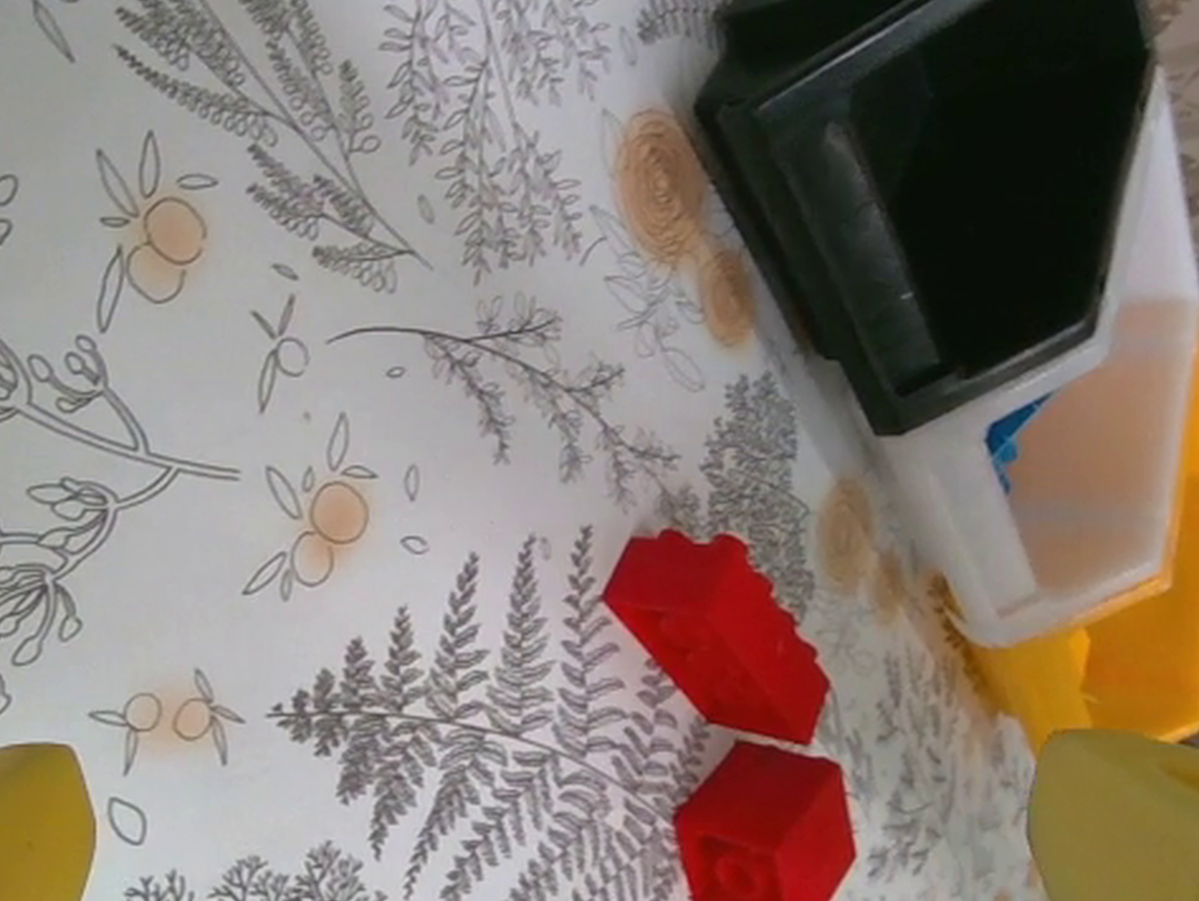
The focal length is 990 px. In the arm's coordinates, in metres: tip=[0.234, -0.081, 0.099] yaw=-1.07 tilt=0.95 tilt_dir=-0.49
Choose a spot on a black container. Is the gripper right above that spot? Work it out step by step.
Black container: at (922, 105)
Where the gripper would land: (120, 654)
Error right in the picture ≈ 0.315 m
Error up in the picture ≈ 0.157 m
Picture right, in the arm's axes = (cos(yaw), sin(yaw)) = (cos(-1.07), sin(-1.07)) = (0.480, -0.877)
Picture up, in the arm's axes = (-sin(yaw), cos(yaw)) = (0.877, 0.480)
Move = error right × picture right + error up × picture up = 0.315 × (0.480, -0.877) + 0.157 × (0.877, 0.480) = (0.289, -0.201) m
Target = tip + move = (0.234, -0.081) + (0.289, -0.201) = (0.523, -0.282) m
Distance to move = √(0.289² + (-0.201)²) = 0.352 m
Lined up (within 0.02 m)? 0.352 ≥ 0.02, so no
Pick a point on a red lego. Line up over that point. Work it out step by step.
Red lego: at (765, 831)
Where the gripper would land: (120, 654)
Error right in the picture ≈ 0.154 m
Error up in the picture ≈ -0.070 m
Picture right, in the arm's axes = (cos(yaw), sin(yaw)) = (cos(-1.07), sin(-1.07)) = (0.480, -0.877)
Picture up, in the arm's axes = (-sin(yaw), cos(yaw)) = (0.877, 0.480)
Move = error right × picture right + error up × picture up = 0.154 × (0.480, -0.877) + (-0.070) × (0.877, 0.480) = (0.013, -0.169) m
Target = tip + move = (0.234, -0.081) + (0.013, -0.169) = (0.247, -0.250) m
Distance to move = √(0.013² + (-0.169)²) = 0.169 m
Lined up already (within 0.02 m)? 0.169 ≥ 0.02, so no
